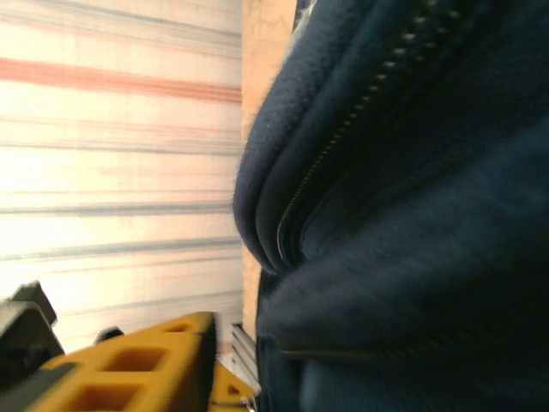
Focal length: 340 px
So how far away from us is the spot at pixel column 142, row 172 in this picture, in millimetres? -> 614 millimetres
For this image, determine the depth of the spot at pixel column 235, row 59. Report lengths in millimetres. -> 659 millimetres
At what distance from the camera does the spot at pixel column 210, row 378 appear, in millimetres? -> 88 millimetres
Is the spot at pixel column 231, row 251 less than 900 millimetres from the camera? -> Yep
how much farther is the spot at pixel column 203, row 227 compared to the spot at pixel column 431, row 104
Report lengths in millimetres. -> 610 millimetres
